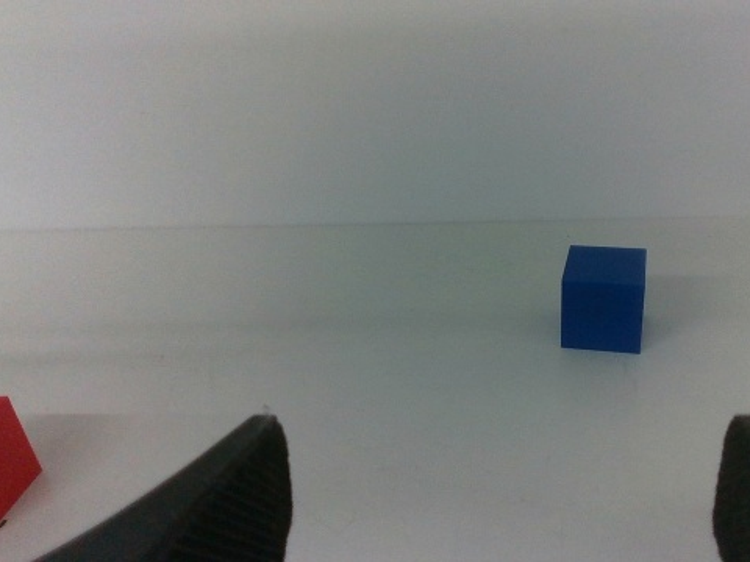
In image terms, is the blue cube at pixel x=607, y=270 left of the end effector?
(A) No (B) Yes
(A)
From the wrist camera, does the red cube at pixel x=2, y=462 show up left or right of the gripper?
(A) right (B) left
(B)
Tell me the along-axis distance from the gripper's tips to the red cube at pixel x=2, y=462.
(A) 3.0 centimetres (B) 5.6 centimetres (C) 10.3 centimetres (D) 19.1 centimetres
(D)
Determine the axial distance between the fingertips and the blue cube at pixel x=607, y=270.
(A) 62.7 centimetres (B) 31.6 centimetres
(B)
